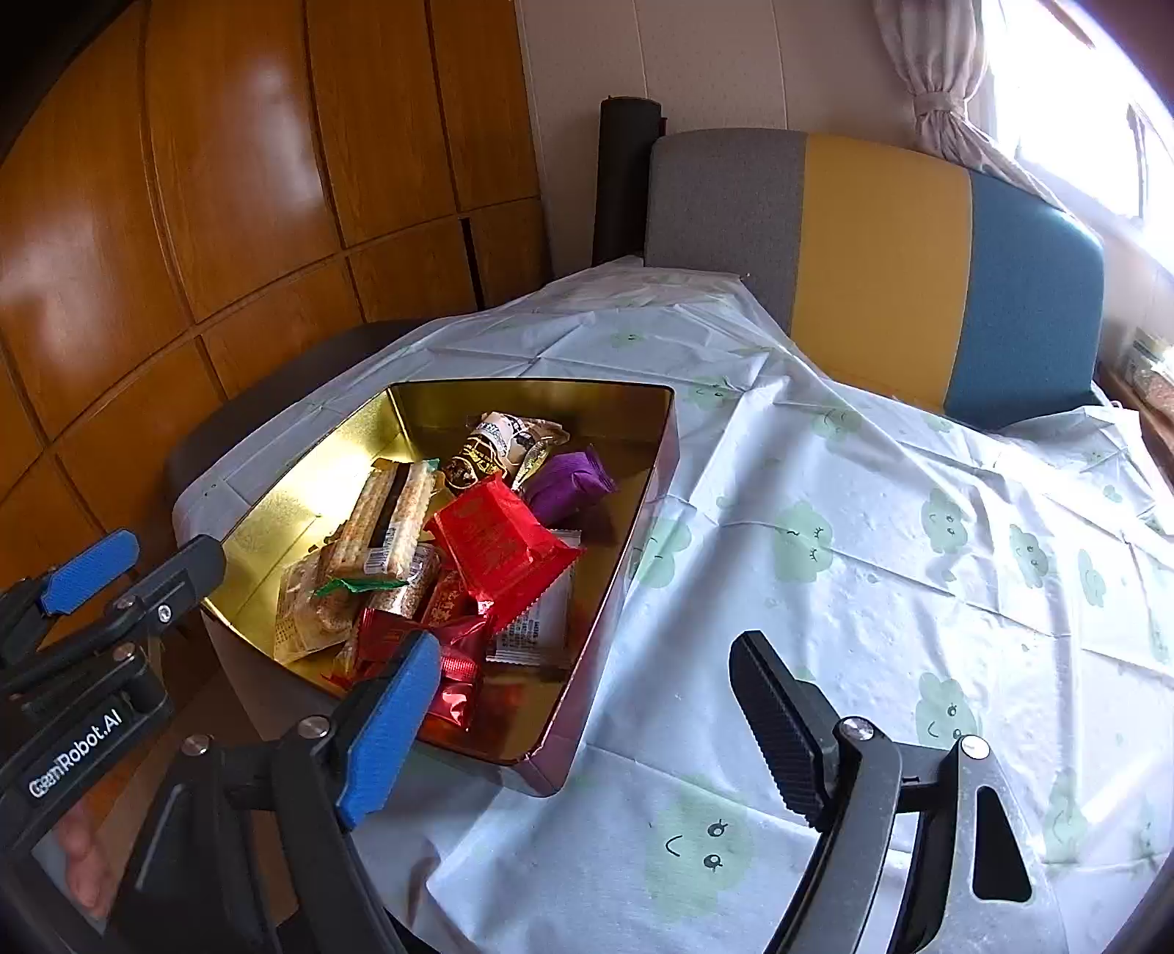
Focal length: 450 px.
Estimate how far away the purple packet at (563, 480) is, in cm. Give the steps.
Real size ≈ 3.6 cm
Edges: (550, 458), (579, 508)
Size in the image = √((579 - 550)² + (508 - 458)²) = 58 px
Depth = focal length · real size / size in the image = 450 · 3.6 / 58 = 27.9 cm
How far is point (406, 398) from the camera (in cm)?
39.6
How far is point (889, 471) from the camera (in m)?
0.299
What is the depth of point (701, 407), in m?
0.381
